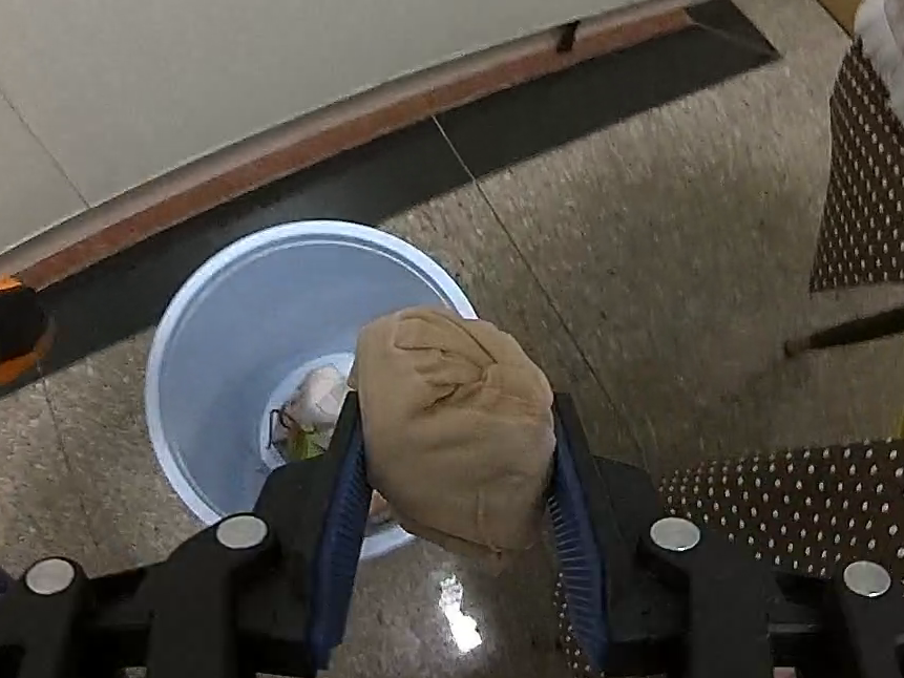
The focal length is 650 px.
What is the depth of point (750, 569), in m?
0.068
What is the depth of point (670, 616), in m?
0.066
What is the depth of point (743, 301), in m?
0.760
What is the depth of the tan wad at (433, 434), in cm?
10.9
